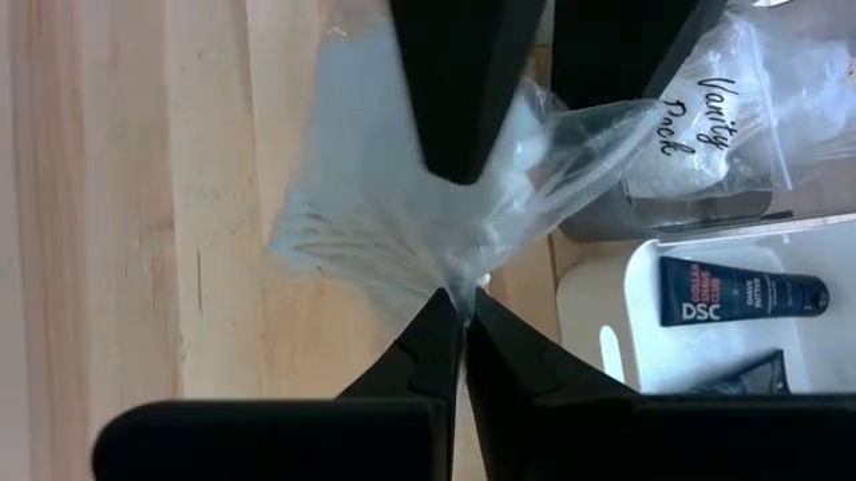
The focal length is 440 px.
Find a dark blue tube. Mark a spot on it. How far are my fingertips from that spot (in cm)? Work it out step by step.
Where the fingertips would meet: pixel (470, 314), depth ≈ 10.9 cm
Dark blue tube: pixel (712, 293), depth ≈ 28.2 cm
Forward = object depth - fingertip depth = 28.2 - 10.9 = 17.3 cm
Right of the fingertips ≈ 17.4 cm
Down from the fingertips ≈ 1.6 cm
Total distance = √(forward² + right² + down²) = √(17.3² + 17.4² + 1.6²) = 24.6 cm
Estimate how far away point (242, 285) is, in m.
0.244
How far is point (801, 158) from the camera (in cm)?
27.6
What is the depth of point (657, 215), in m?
0.298
